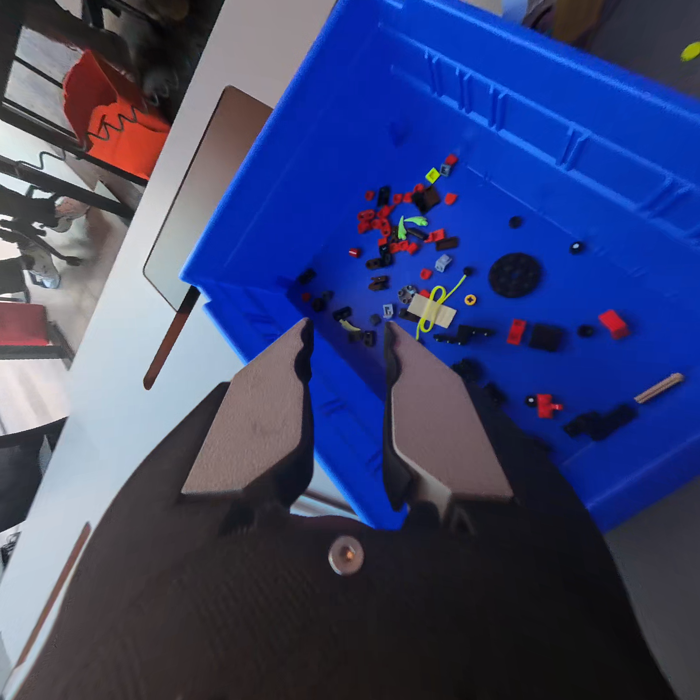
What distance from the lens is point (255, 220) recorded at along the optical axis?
0.719ft

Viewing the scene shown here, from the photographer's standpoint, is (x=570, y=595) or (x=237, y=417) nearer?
(x=570, y=595)

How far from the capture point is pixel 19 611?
0.635m

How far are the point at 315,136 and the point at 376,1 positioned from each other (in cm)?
7.3

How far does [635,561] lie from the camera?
0.608ft

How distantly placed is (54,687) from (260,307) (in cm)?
22.6

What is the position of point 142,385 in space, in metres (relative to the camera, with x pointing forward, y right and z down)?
(0.400, -0.284, 0.049)

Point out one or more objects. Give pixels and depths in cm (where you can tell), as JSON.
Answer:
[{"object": "blue bin", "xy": [265, 182], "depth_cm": 20.4}, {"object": "yellow-green string", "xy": [435, 307]}, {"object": "red brick", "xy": [614, 322], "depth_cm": 18.3}, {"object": "black round plate", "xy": [514, 275], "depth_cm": 21.0}]

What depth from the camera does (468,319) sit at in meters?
0.226

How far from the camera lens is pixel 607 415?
0.188 metres

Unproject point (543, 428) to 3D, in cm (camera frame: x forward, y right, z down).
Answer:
(20.4, 13.5, 5.5)

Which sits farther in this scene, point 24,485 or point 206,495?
point 24,485

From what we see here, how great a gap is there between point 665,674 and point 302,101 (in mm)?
416

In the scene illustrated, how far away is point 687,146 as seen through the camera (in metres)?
0.111

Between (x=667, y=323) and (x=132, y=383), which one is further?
(x=132, y=383)

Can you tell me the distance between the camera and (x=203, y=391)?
35.1cm

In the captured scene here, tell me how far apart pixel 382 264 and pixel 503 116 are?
11.9 centimetres

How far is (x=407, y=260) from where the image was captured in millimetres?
245
